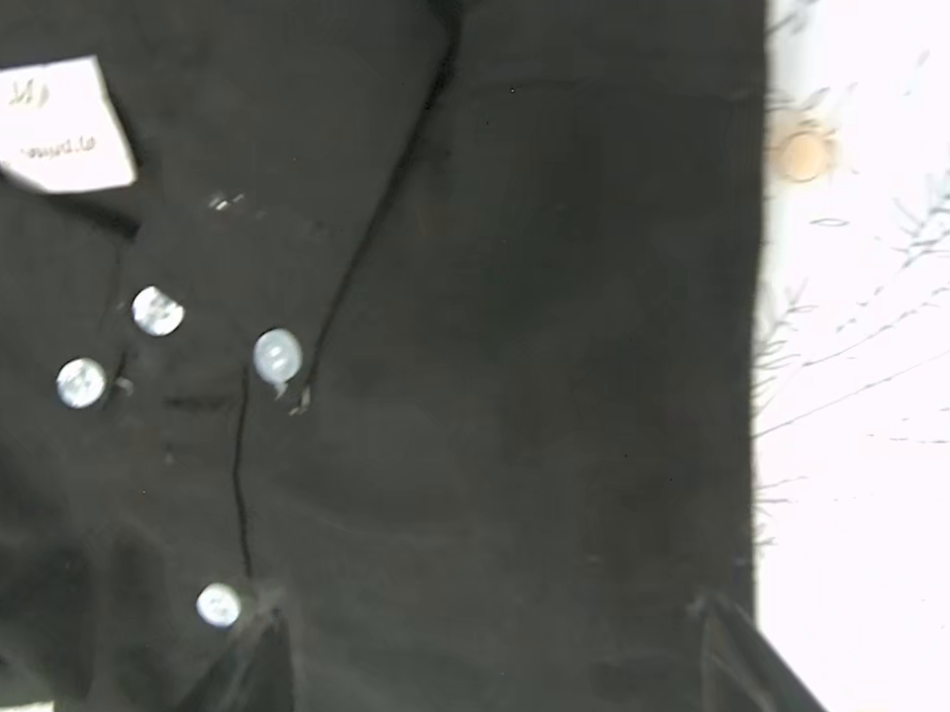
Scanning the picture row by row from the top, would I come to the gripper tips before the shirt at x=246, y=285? No
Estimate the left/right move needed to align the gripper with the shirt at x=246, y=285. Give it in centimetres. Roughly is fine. Left: 6 centimeters
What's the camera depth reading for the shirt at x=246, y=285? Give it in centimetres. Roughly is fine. 15 centimeters
